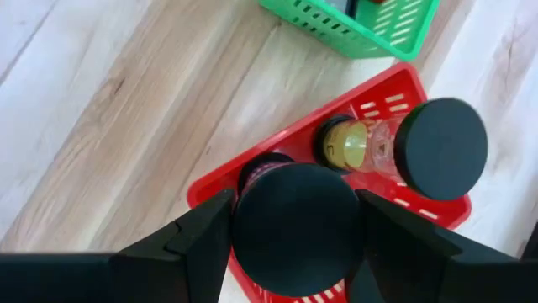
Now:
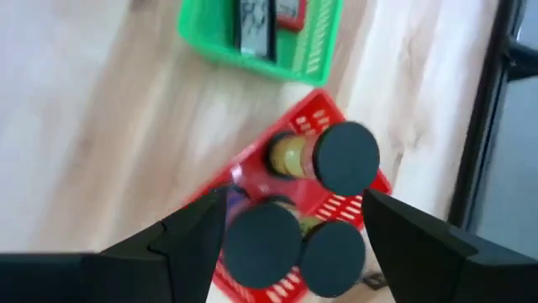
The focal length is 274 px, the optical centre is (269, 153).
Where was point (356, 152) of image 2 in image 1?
[459, 141]
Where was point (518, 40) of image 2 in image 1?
out of view
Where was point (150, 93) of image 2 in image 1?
[200, 40]
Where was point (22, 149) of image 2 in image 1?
[48, 75]
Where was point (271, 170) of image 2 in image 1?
[321, 159]
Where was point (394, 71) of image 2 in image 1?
[485, 73]
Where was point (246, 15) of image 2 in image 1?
out of view
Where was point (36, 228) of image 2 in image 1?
[45, 167]
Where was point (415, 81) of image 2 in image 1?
[509, 89]
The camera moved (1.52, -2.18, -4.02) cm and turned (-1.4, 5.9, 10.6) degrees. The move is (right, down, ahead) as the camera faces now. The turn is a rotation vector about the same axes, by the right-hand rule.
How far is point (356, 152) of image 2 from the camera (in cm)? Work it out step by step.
Match in image 1: (459, 141)
Lens distortion: small
Corrected for the turn = (459, 141) rotated by (1.4, -5.9, -10.6) degrees = (415, 105)
Shift in x = 415 - 356 = 59 px
Pixels from centre = 415 - 269 = 146 px
Depth = (focal length * move right - pixels from centre * move ahead) / shift = (274 * 1.52 - 146 * (-4.02)) / 59 = (416.48 - (-586.92)) / 59 = 1003.4 / 59 = 17.0 cm
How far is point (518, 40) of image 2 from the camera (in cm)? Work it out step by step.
Match in image 1: out of view, so can't triangulate
Depth: about 34.2 cm
